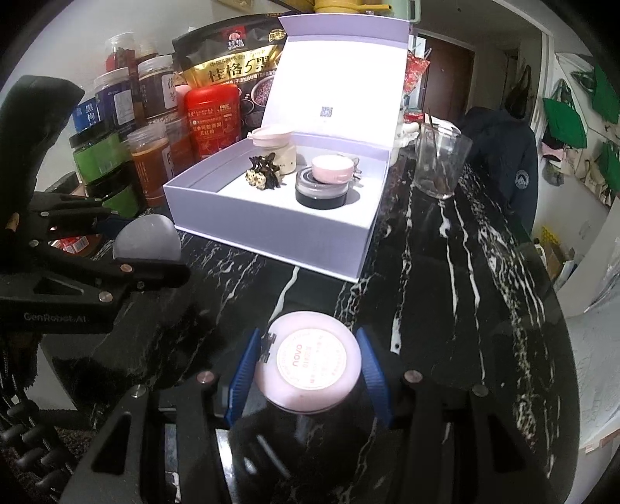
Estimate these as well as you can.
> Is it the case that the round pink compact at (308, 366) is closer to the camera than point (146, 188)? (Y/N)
Y
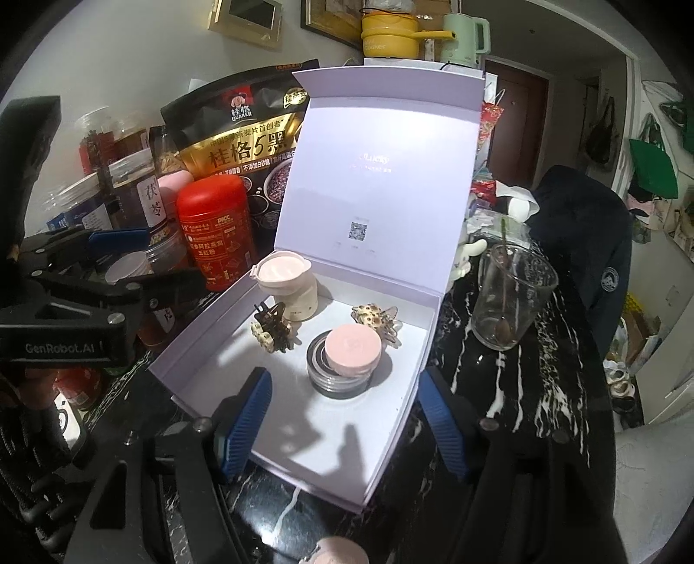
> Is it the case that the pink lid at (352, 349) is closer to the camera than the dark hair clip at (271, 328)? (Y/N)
Y
